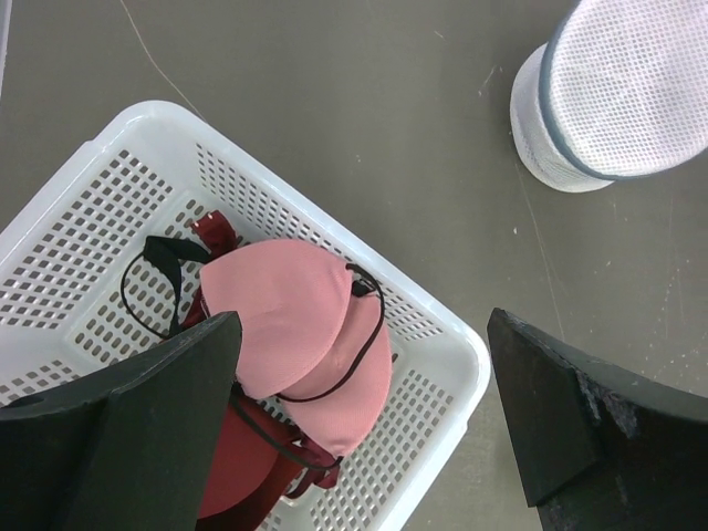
**Question:** Which one's further back, the dark red bra at [238, 466] or the spot at [351, 375]?
**Answer:** spot at [351, 375]

**Question:** Depth-wise, which is further back, the pink bra at [293, 321] or the spot at [438, 99]?
**Answer:** spot at [438, 99]

**Question:** is the spot at [485, 438] behind the white lattice basket at [459, 354] depth-wise
Yes or no?
**Answer:** yes

**Question:** How far does the camera sit from the spot at [457, 162], in centimeters?
**Answer:** 45.9

**Question:** The spot at [638, 107] to the spot at [351, 375], how far, in centimeters?
**Answer:** 32.3

